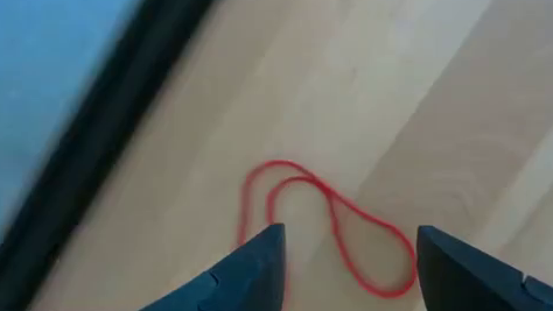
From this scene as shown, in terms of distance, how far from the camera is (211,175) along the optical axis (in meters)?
0.17

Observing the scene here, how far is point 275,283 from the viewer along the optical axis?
3.49 inches

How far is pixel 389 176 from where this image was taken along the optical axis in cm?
15.2

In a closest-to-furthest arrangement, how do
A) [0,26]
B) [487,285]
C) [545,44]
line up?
[487,285] → [545,44] → [0,26]

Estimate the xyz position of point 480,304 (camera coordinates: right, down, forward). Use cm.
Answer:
(3.9, 2.9, 6.8)

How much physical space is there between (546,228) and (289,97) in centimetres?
11.5

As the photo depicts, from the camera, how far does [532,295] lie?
61 mm

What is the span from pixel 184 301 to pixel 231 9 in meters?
0.14

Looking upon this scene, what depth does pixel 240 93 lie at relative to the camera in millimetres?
168

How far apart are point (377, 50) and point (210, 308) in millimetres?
127

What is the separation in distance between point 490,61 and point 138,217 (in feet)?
0.54

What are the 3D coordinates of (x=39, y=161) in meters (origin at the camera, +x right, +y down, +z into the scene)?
(-0.114, 0.003, 0.191)

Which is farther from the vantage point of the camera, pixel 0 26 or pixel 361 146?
pixel 0 26

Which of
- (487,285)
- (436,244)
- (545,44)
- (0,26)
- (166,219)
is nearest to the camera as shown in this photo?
(487,285)

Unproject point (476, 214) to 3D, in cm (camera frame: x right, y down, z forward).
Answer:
(8.0, 2.4, 14.3)

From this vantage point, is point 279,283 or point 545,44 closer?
point 279,283

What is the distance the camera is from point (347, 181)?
15.6 cm

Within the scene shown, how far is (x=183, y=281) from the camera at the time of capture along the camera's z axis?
6.74 inches

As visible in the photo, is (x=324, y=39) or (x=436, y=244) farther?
(x=324, y=39)

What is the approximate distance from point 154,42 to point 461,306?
6.29 inches

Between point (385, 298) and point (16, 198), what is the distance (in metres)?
0.18

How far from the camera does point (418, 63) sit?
151mm

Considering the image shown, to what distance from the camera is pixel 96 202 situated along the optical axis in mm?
183
